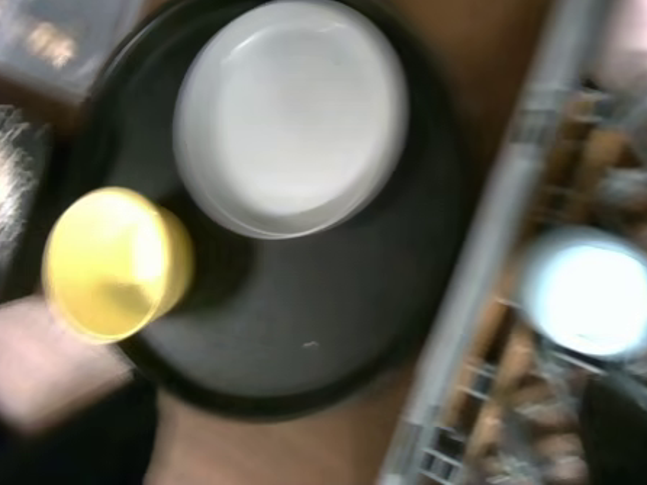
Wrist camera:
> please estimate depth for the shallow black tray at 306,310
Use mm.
About 377 mm.
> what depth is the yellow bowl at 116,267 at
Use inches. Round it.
Depth: 17 in.
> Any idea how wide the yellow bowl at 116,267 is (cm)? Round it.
It's about 12 cm across.
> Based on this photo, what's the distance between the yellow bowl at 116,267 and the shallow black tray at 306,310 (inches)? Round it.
They're about 7 in apart.
